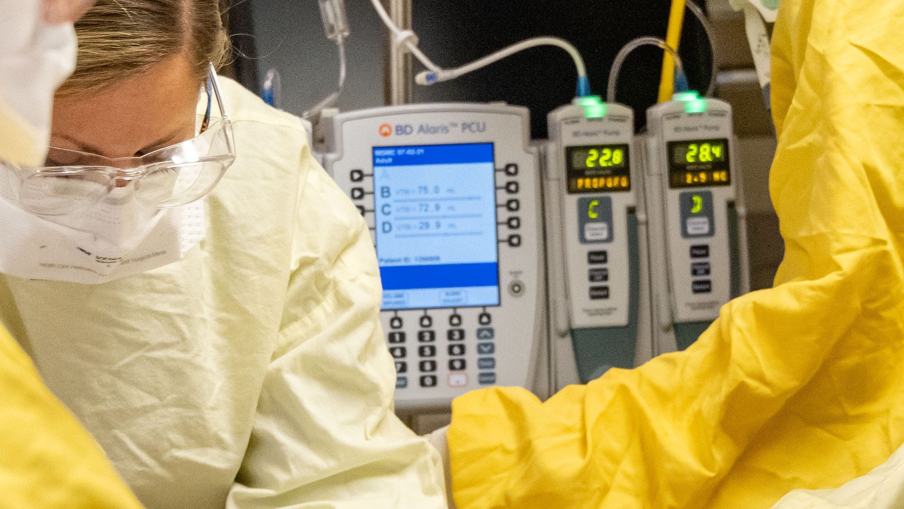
Question: Tell me how long the infusion pump near column 447, row 240 is, end to end.
Answer: 0.21 meters

